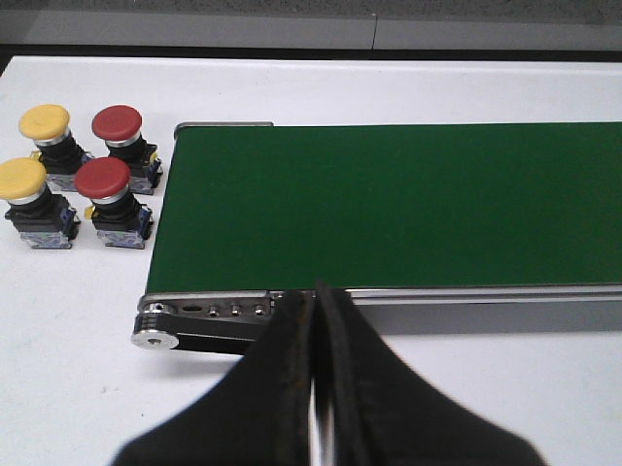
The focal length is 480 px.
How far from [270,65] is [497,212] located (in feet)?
1.068

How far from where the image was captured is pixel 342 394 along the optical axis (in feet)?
0.234

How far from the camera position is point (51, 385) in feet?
1.080

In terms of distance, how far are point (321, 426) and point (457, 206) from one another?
0.852 feet

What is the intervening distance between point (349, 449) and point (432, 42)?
55.0cm

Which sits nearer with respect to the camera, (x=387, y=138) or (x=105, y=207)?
(x=105, y=207)

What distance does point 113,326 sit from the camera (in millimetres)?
356

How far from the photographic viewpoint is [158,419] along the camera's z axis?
31.8 cm

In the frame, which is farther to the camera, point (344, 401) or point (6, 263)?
point (6, 263)

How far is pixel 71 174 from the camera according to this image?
1.358 feet

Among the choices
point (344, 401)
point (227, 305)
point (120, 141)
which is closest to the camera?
point (344, 401)

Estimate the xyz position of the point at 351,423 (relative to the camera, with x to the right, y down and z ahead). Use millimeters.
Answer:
(5, 29, 66)

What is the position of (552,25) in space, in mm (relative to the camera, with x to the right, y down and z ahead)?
(264, -204, 527)

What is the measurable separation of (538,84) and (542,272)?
307 millimetres

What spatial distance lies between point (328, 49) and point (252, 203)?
0.963 feet

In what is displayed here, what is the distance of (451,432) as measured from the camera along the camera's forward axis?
0.197 feet

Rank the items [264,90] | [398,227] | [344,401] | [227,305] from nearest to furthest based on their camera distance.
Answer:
[344,401] < [227,305] < [398,227] < [264,90]

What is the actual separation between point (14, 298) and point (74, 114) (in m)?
0.210

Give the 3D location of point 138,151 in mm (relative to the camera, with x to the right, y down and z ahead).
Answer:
(-145, -50, 401)

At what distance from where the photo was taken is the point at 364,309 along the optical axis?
1.191ft

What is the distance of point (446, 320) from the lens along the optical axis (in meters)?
0.364

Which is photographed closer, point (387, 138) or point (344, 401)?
point (344, 401)

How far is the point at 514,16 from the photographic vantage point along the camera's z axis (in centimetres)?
51.4
